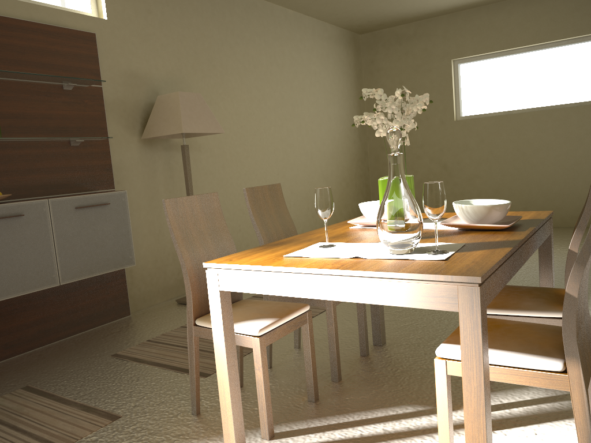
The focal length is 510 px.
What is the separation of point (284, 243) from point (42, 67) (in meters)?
2.53

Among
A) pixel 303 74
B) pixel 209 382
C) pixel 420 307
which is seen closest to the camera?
pixel 420 307

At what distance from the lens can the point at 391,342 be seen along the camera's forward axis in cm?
311

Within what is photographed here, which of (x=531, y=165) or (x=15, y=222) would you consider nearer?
(x=15, y=222)

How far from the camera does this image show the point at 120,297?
4137mm

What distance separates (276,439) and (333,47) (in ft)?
19.9

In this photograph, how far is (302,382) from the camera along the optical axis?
2.65 m

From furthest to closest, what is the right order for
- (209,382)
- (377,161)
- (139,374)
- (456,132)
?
(377,161)
(456,132)
(139,374)
(209,382)

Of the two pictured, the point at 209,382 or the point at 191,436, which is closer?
the point at 191,436

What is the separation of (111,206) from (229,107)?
207 cm

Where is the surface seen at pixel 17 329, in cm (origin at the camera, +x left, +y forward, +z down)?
(187, 345, 73)

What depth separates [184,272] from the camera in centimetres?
229

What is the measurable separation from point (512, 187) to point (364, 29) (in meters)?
3.11

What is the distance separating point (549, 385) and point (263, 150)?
4581mm

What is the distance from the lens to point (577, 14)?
6.25 meters

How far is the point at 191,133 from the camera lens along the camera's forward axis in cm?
462

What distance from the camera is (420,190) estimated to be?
766 centimetres

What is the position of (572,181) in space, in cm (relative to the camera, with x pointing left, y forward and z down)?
(-353, 654, -51)

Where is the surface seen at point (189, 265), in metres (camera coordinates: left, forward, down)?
(0.48, 2.30, 0.20)

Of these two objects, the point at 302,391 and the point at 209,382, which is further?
the point at 209,382

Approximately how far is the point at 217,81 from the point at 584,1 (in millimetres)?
4586

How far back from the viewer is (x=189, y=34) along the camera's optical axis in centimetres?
484

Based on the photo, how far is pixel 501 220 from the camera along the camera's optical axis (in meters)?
2.23
